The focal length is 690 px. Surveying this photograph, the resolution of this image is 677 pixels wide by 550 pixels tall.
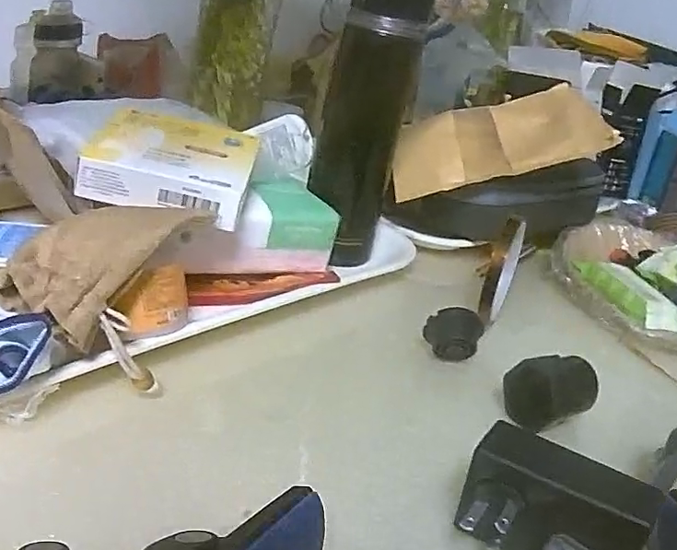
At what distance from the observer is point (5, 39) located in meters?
0.872

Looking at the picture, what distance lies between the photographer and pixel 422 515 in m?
0.321

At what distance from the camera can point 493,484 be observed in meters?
0.286

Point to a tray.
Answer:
(380, 262)

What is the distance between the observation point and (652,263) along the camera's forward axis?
616mm

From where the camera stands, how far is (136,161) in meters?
0.419

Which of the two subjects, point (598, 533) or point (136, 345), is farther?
point (136, 345)

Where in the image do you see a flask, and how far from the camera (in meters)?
(369,117), 0.513 meters

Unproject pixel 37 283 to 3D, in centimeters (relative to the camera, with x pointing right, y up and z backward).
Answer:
(-16.0, -0.1, -33.7)

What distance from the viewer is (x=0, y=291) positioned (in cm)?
33.5

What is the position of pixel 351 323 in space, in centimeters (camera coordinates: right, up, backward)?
(0.9, -3.4, -47.9)

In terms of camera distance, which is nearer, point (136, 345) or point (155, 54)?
point (136, 345)

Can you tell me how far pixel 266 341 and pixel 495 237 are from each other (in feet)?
0.869

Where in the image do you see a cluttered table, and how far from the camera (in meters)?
(148,439), 0.341 meters

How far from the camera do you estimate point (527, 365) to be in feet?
1.291

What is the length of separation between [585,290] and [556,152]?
124mm

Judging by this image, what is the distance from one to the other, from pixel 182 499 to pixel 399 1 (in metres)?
0.363

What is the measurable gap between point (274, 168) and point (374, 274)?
0.116 metres

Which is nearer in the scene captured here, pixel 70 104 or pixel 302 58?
pixel 70 104

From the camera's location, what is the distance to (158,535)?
0.285 m
